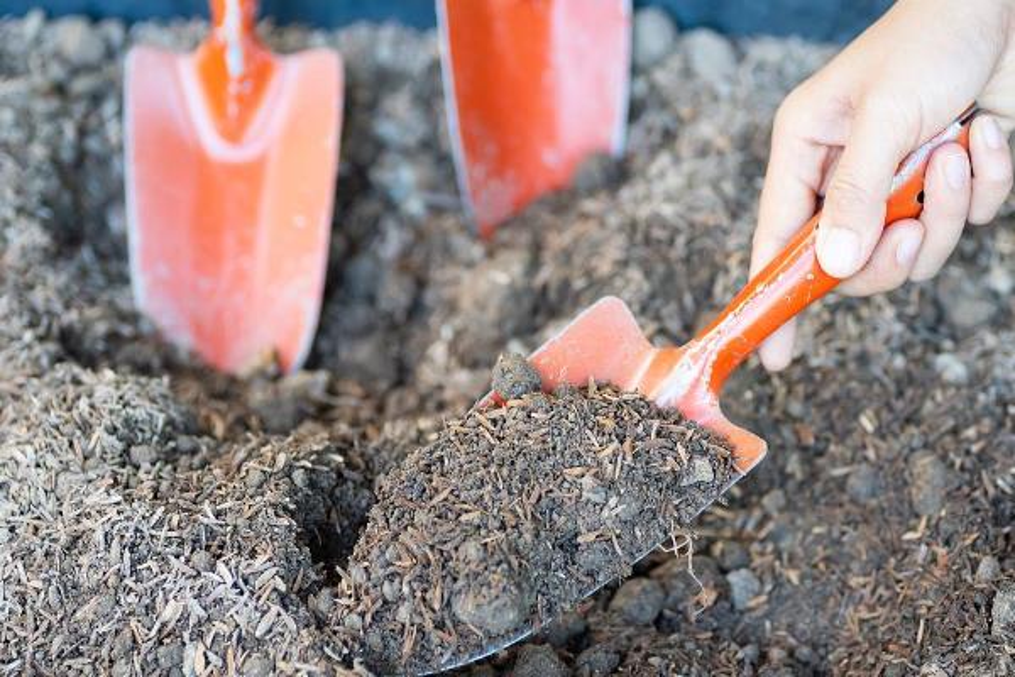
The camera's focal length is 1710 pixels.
width (the trowel handle at <804, 266>) (cm)	2
the trowel handle at <804, 266> measured length (cm)	13
camera range to the orange hand trowel at <728, 332> (cm)	59
the trowel handle at <804, 266> observed depth (cm)	58
